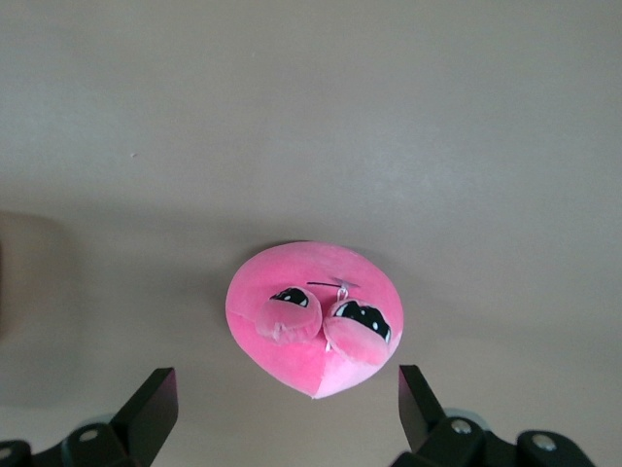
what's the forward distance to the toy @ x=316, y=315 from the fingertips along the tool axis 12.4cm
Which side of the fingers is the toy @ x=316, y=315 on, and how far over? Right 1.4cm
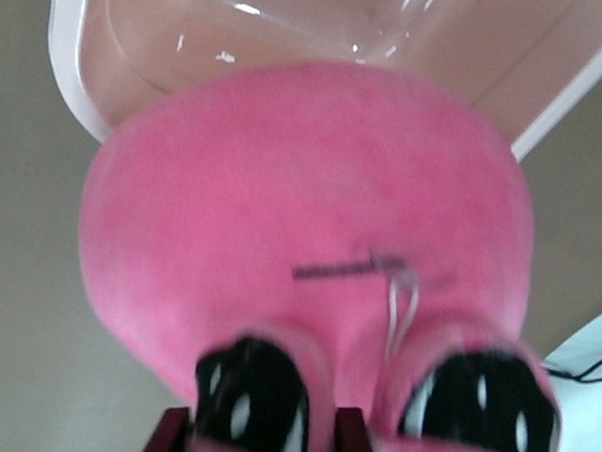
what's the forward distance to the toy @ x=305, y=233 from the fingertips along the tool axis 2.4cm
Which side of the fingers is the toy on, and how far over? Right 1.3cm
